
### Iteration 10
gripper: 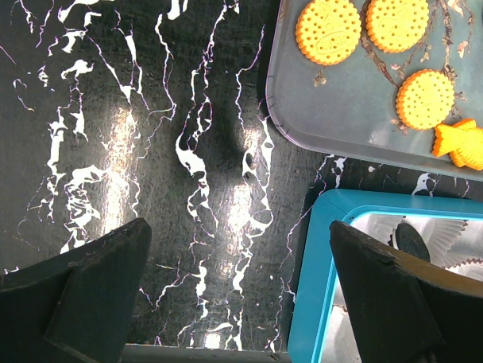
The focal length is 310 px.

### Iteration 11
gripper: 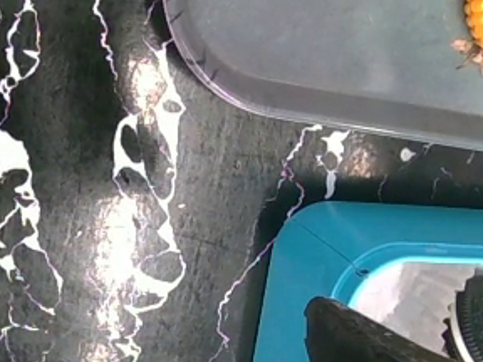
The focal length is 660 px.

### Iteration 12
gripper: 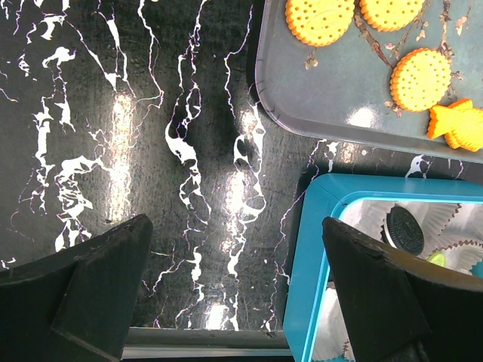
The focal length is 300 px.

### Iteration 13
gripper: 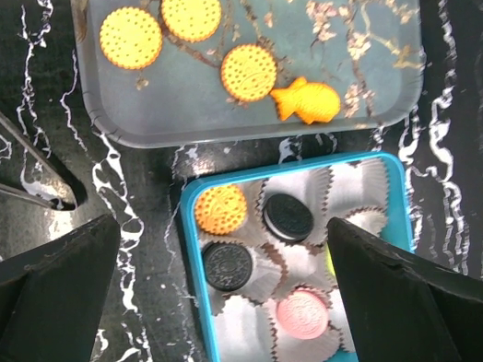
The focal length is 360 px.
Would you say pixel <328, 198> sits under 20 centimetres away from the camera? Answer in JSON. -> {"answer": false}
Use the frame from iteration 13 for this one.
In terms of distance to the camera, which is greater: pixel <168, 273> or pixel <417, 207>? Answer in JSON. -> {"answer": "pixel <417, 207>"}
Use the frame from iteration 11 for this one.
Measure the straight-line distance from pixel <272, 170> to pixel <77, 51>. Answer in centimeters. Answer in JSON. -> {"answer_cm": 8.6}
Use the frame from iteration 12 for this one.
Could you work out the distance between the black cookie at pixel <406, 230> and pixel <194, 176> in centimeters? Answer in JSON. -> {"answer_cm": 19.1}
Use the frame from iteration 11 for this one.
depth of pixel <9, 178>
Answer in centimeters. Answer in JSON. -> {"answer_cm": 22.4}
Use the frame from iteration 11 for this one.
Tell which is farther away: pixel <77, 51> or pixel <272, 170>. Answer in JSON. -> {"answer": "pixel <272, 170>"}
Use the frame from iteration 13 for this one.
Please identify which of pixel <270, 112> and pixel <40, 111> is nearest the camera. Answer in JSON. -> {"answer": "pixel <40, 111>"}
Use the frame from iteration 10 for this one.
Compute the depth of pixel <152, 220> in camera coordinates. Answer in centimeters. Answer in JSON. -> {"answer_cm": 25.5}
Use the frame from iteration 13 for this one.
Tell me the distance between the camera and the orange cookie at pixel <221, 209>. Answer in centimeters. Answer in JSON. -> {"answer_cm": 30.8}
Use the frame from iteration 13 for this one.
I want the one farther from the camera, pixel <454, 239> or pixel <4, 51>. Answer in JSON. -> {"answer": "pixel <454, 239>"}
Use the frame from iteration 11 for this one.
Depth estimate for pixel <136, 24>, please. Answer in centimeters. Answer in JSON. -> {"answer_cm": 22.6}
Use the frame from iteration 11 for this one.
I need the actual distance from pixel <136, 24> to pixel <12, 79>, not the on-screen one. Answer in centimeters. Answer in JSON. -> {"answer_cm": 4.7}
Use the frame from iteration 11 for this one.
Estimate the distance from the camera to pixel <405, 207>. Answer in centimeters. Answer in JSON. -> {"answer_cm": 26.7}
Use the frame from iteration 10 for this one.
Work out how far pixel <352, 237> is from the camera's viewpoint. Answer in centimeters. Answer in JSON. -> {"answer_cm": 12.3}
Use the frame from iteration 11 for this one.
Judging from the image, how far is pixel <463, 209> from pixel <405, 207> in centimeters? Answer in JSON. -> {"answer_cm": 2.7}
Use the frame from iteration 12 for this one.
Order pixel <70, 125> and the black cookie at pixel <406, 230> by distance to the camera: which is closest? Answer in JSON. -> {"answer": "pixel <70, 125>"}
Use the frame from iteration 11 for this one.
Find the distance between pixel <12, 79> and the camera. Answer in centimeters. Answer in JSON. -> {"answer_cm": 21.6}
